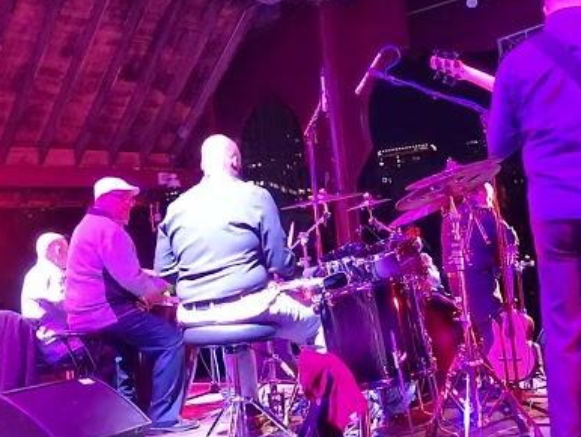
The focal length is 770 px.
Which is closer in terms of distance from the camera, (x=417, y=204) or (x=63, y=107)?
(x=417, y=204)

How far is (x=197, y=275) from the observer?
155 inches

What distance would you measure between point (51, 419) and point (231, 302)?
3.42 feet

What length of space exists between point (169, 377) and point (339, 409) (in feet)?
6.03

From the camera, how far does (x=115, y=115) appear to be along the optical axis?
401 inches

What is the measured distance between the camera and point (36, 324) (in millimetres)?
6120

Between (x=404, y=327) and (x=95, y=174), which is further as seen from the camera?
(x=95, y=174)

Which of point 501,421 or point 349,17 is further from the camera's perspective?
point 349,17

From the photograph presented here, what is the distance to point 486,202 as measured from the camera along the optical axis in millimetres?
4852

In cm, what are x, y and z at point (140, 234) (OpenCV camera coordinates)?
(-216, 23, 1131)

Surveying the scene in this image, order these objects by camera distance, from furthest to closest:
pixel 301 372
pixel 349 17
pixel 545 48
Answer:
pixel 349 17 > pixel 301 372 > pixel 545 48

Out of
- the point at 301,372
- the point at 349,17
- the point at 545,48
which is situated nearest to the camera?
the point at 545,48

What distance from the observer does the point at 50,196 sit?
1065 cm

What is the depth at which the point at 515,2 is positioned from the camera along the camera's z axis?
31.3 ft

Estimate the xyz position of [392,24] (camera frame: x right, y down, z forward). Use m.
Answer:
(1.22, -2.31, 9.15)

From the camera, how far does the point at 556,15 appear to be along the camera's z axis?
269cm

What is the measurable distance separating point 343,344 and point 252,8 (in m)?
6.69

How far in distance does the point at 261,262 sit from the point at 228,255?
193 mm

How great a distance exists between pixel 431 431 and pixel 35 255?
9.17 metres

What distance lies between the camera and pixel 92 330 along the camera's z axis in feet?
16.1

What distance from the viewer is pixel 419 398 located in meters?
4.62

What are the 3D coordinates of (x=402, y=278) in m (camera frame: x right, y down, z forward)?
(0.58, 0.31, 3.98)

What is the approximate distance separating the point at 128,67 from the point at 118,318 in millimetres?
5590
